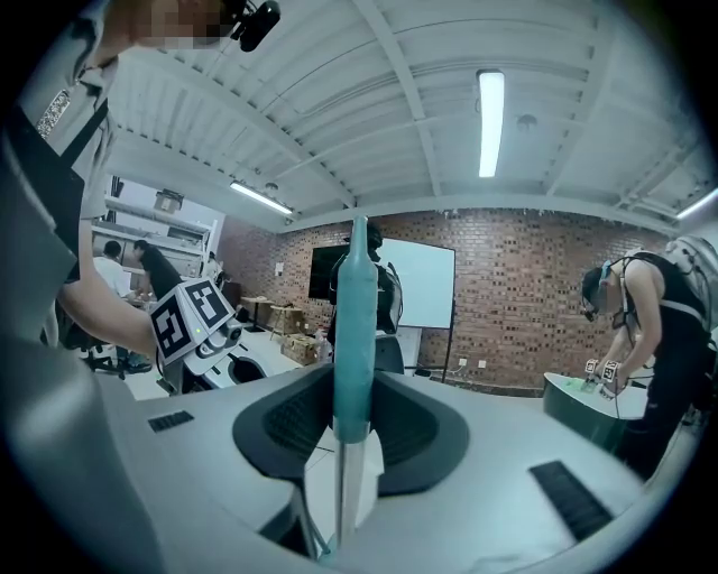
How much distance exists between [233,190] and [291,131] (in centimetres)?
188.0

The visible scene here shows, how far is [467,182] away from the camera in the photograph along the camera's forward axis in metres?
1.943

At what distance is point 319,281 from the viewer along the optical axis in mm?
2163

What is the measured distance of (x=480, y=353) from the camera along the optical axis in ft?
5.677

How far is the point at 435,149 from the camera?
1558 millimetres

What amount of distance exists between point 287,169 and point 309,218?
1495mm

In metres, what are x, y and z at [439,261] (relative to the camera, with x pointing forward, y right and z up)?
(1.699, 0.918, 0.238)

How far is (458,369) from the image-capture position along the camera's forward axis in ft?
6.021

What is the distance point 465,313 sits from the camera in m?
1.907

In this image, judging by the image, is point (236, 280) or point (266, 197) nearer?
point (266, 197)

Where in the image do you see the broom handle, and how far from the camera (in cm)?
[355, 325], 8.4 cm

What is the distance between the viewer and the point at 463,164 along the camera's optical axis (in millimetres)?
1655

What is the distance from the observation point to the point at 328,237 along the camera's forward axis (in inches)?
124.38

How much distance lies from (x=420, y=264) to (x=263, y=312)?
3821 millimetres

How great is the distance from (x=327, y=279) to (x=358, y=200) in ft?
5.781

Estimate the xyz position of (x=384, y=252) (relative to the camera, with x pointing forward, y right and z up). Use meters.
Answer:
(1.652, 0.302, 0.310)

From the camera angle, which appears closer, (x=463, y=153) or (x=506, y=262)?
(x=463, y=153)

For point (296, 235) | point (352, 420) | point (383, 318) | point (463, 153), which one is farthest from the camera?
point (296, 235)
